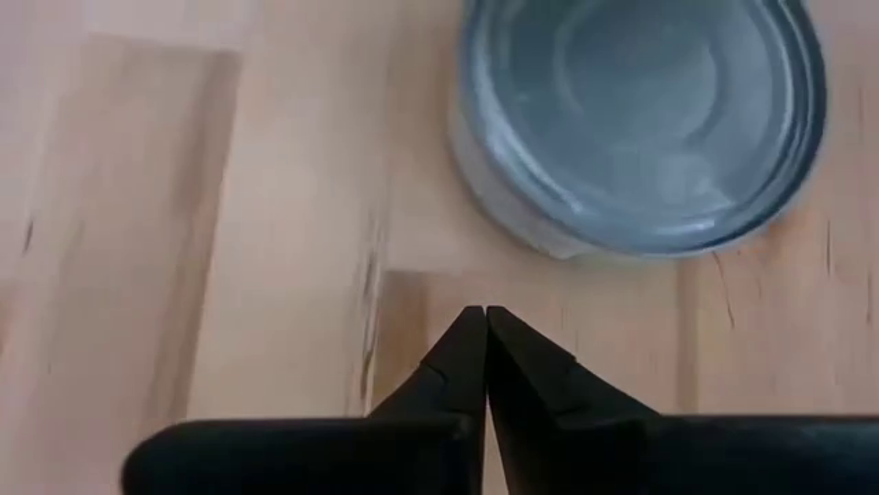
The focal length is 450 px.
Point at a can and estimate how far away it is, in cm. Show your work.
Position in the image: (639, 105)
Edges: (451, 129), (823, 129)
Size in pixels = 823 - 451 = 372 px
True size ~ 8.9 cm
Depth = focal length * true size / size in pixels = 450 * 8.9 / 372 = 10.8 cm
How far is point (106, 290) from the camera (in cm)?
11.0
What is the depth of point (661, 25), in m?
0.103
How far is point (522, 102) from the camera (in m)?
0.099
